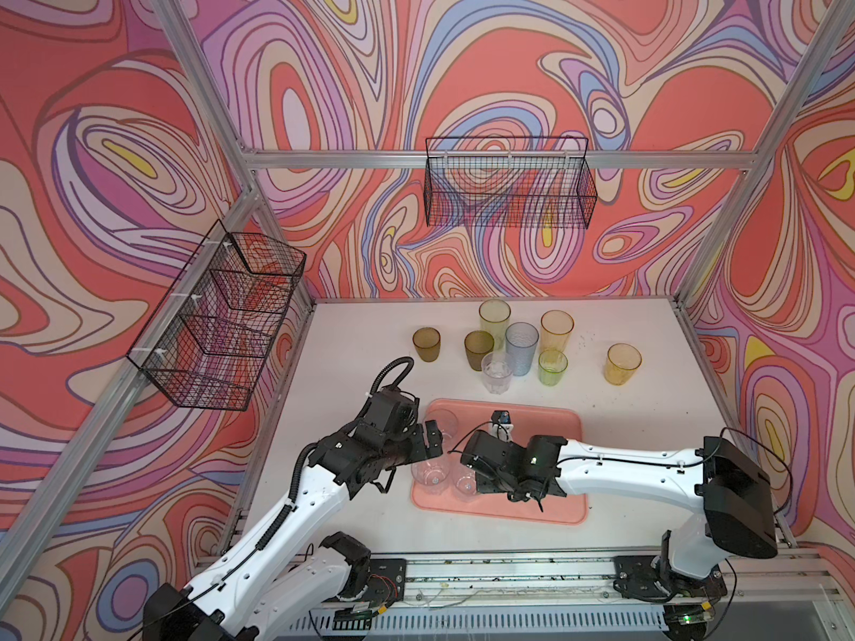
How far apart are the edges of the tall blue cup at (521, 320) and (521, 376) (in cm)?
15.0
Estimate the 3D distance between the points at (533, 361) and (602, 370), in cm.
19.9
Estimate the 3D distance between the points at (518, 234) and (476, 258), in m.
0.14
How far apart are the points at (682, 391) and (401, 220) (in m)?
0.88
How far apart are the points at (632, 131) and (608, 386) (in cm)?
61.8
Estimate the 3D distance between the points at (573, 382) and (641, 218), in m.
0.48
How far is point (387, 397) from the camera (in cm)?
60.2
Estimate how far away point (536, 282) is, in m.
1.23
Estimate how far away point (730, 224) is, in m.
1.04
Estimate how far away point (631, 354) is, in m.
0.99
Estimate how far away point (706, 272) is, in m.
1.16
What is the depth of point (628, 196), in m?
1.02
